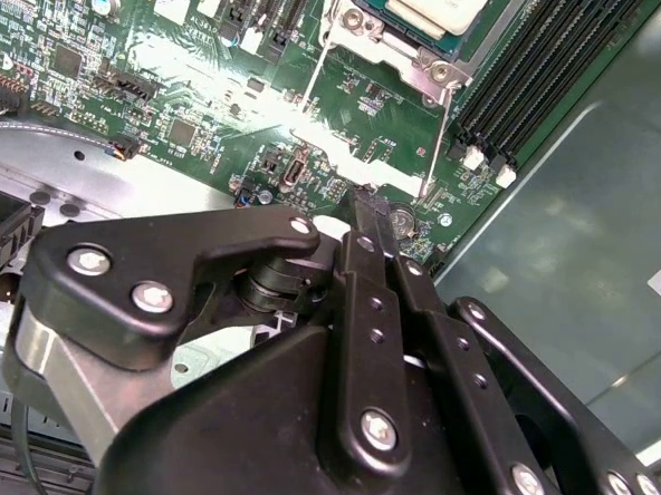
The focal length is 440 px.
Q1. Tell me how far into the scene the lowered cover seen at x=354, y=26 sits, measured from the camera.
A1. 18.6 centimeters

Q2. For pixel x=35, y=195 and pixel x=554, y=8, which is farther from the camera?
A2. pixel x=35, y=195

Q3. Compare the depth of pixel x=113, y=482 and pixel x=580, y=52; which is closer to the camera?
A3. pixel x=113, y=482

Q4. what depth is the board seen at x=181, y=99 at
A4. 21.0 centimeters

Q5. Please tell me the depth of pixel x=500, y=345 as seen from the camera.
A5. 11.4 centimeters

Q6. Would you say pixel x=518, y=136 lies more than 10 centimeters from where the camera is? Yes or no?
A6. yes

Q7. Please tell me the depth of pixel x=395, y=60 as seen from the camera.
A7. 19.1 centimeters

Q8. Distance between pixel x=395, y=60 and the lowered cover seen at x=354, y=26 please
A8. 2.3 centimeters

